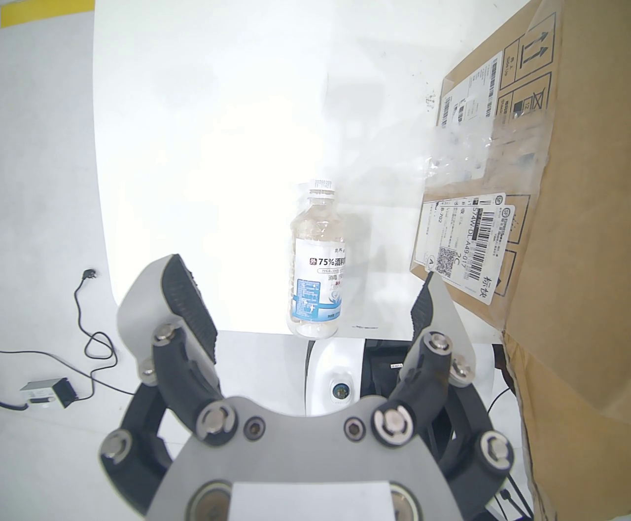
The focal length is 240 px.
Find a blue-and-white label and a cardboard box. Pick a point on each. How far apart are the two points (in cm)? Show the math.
Blue-and-white label: at (318, 268), depth ≈ 25.1 cm
Cardboard box: at (559, 304), depth ≈ 12.0 cm
Difference in the image plane ≈ 12.8 cm
Depth difference = 25.1 − 12.0 = 13.1 cm
Straight-line distance = √(difference in the image plane² + depth difference²) = √(12.8² + 13.1²) = 18.3 cm
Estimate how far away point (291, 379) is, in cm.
107.9
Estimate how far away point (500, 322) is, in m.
0.160
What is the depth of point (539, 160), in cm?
13.2
